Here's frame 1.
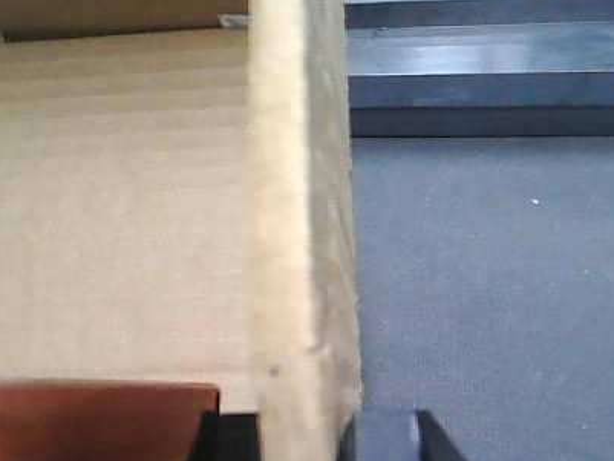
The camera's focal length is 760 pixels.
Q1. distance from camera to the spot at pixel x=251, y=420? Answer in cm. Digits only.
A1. 10.1

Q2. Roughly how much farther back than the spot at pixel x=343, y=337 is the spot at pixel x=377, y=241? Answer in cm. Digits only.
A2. 59.2

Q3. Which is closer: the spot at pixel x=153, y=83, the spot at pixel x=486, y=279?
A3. spot at pixel x=153, y=83

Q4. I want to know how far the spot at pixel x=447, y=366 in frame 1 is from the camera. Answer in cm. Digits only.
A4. 60.6

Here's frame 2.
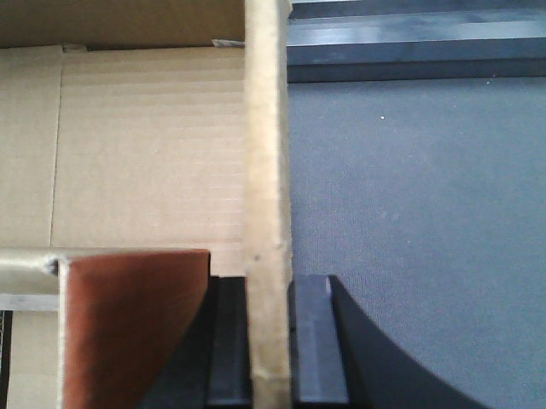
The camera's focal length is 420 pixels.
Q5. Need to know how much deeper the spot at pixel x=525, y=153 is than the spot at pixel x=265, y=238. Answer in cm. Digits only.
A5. 52.7

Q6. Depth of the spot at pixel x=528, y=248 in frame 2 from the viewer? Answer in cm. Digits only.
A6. 51.4

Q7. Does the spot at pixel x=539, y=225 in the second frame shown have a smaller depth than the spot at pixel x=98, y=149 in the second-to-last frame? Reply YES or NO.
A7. NO

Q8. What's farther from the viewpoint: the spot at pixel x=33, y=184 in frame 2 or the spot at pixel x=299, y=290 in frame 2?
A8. spot at pixel x=33, y=184 in frame 2

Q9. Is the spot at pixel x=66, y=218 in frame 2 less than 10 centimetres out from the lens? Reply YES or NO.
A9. NO

